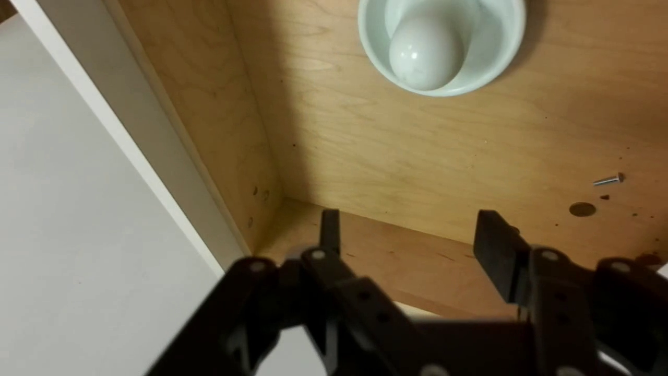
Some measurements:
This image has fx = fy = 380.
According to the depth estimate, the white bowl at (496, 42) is 8.6 in from the camera.
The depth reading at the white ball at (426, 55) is 7.8 in.
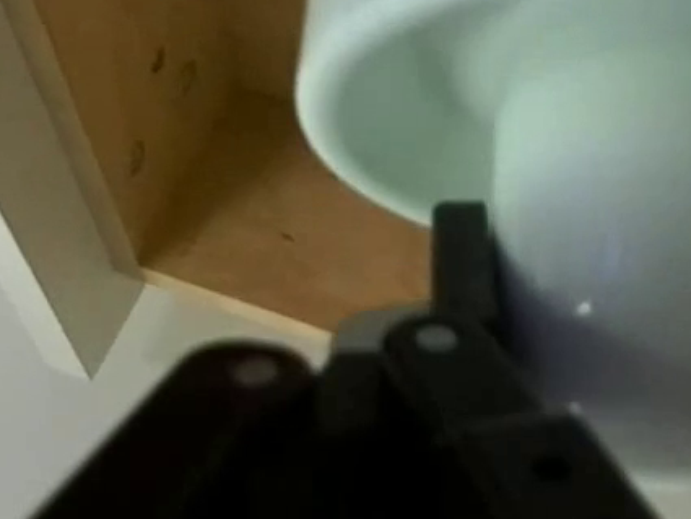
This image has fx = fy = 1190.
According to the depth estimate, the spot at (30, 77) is 13.9 in from the camera.
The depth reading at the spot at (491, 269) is 5.7 in.
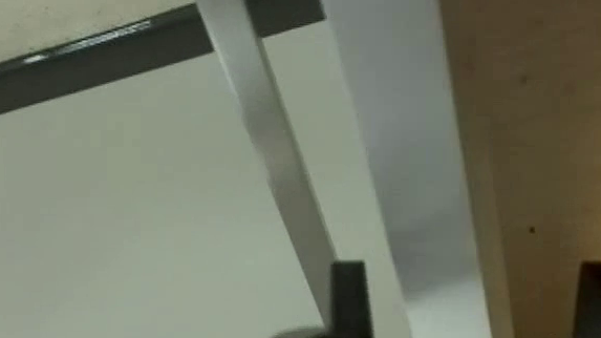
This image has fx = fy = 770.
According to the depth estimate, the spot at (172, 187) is 28.4 in from the camera.
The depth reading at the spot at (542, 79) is 10.4 in.
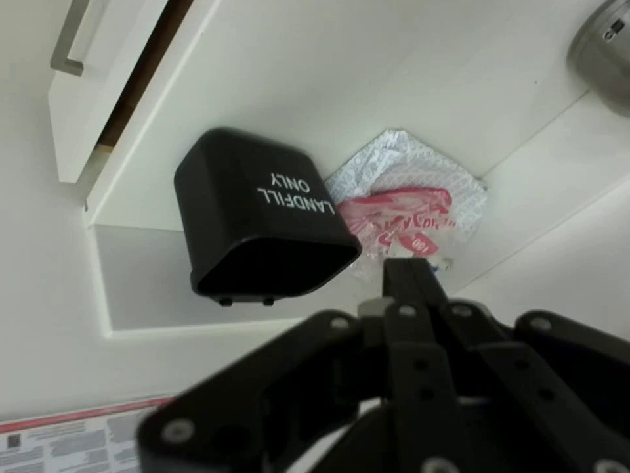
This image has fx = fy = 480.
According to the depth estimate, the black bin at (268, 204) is 19.5 in from the camera.
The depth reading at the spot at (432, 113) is 26.4 in.
